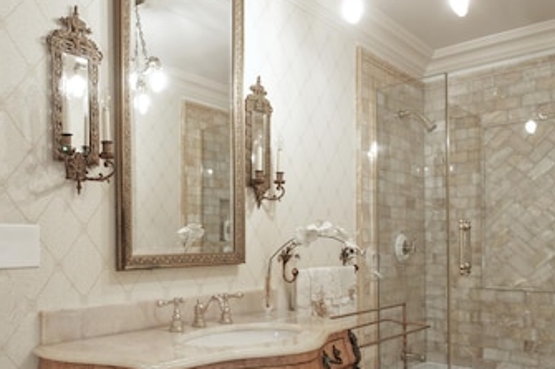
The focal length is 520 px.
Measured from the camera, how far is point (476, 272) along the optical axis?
3718 millimetres

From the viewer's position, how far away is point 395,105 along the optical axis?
367cm

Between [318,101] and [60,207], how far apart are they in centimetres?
176

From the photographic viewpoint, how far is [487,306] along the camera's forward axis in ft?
12.0

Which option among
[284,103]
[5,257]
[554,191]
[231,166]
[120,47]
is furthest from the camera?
[554,191]

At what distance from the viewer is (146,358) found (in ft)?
4.25

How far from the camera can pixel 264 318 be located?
2144 millimetres

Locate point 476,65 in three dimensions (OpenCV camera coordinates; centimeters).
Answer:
(135, -80, 405)

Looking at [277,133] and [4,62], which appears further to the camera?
[277,133]

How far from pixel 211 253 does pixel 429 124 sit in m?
2.20

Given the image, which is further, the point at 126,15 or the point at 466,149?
the point at 466,149

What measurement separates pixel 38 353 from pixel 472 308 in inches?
121

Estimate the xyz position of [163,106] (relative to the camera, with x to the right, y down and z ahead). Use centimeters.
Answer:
(-44, -29, 197)

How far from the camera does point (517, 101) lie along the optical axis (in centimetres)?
363

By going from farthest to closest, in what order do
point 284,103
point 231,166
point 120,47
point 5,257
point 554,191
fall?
1. point 554,191
2. point 284,103
3. point 231,166
4. point 120,47
5. point 5,257

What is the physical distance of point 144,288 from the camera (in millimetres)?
1841

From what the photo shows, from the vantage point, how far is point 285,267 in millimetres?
2559

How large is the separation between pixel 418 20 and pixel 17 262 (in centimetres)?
295

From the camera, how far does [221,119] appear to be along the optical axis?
2237mm

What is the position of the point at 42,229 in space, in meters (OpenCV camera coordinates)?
(-0.73, 0.14, 1.52)

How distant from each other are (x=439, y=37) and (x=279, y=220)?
6.66 feet

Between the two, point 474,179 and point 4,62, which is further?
point 474,179

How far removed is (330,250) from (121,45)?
164 centimetres
